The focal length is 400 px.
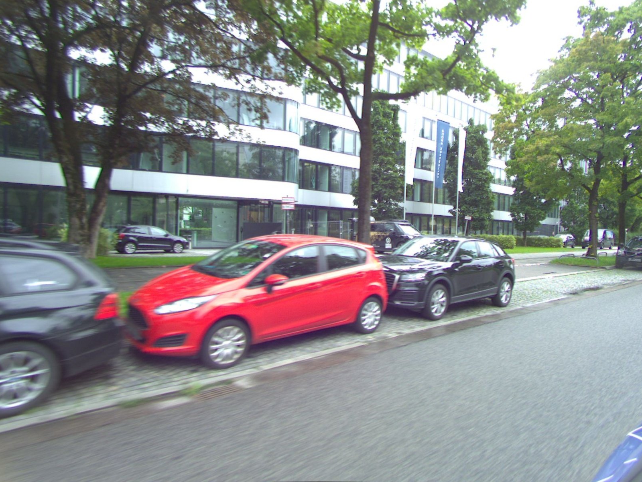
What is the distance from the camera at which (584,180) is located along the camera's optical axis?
67.7ft

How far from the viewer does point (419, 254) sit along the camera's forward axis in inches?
361

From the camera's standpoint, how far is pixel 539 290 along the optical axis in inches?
448

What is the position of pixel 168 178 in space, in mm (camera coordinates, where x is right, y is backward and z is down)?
(-8963, -23391, -3554)

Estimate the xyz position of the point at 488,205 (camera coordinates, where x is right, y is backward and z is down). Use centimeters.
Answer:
(1620, -3858, -326)

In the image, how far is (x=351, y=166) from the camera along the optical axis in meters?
34.3

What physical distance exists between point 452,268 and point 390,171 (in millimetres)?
21823

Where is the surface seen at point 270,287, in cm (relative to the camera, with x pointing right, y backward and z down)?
(-62, -486, 55)

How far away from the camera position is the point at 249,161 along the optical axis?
3040 centimetres

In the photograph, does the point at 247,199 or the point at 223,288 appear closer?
the point at 223,288

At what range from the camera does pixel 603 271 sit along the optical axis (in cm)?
1760

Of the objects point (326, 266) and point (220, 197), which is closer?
point (326, 266)

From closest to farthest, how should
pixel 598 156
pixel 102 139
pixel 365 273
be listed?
pixel 365 273
pixel 102 139
pixel 598 156

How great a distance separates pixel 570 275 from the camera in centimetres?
1578

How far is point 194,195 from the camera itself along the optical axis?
83.6 ft

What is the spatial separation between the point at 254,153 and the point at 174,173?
16.6 feet

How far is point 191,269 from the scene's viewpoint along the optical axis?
5251 mm

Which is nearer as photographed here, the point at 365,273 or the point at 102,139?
the point at 365,273

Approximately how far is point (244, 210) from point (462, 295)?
29.1m

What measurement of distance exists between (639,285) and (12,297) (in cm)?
1619

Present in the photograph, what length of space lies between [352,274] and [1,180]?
68.9ft

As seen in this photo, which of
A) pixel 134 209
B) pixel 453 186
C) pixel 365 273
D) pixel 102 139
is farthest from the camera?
pixel 453 186

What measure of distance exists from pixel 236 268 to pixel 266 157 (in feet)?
87.7
